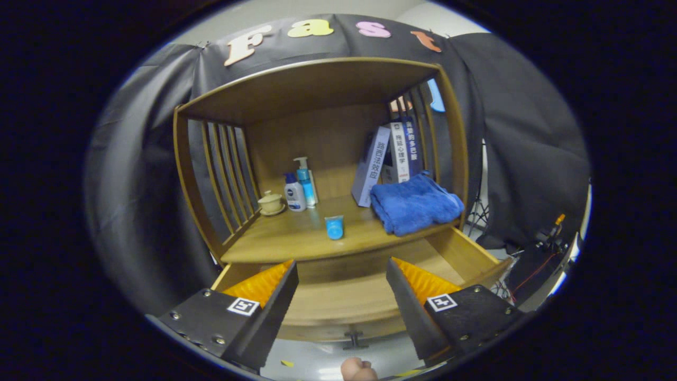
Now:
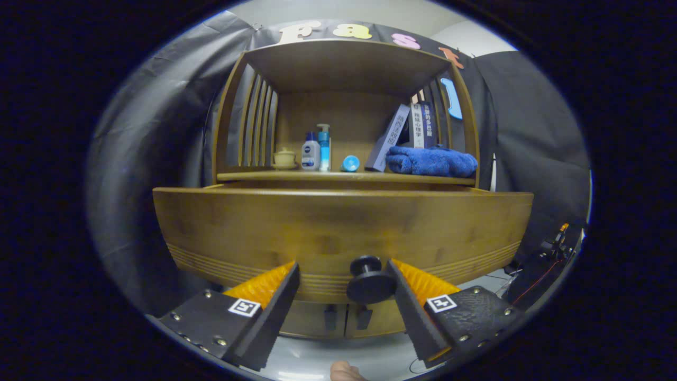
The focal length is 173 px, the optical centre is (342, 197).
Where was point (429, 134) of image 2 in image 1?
[414, 158]
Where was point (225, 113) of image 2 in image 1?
[196, 202]
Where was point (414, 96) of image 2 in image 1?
[394, 103]
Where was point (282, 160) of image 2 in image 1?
[269, 207]
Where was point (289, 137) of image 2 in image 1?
[269, 174]
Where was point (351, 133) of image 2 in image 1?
[331, 157]
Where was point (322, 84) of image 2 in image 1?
[286, 109]
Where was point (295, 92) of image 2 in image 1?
[260, 121]
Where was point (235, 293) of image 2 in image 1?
on the gripper
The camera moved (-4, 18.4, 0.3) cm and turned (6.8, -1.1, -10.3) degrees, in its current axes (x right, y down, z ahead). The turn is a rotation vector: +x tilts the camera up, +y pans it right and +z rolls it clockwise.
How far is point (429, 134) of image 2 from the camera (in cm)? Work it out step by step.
In image 1: (414, 158)
Lens distortion: too large to triangulate
Estimated depth ≈ 43.8 cm
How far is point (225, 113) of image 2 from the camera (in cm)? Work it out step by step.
In image 1: (196, 202)
Lens distortion: too large to triangulate
Estimated depth ≈ 24.7 cm
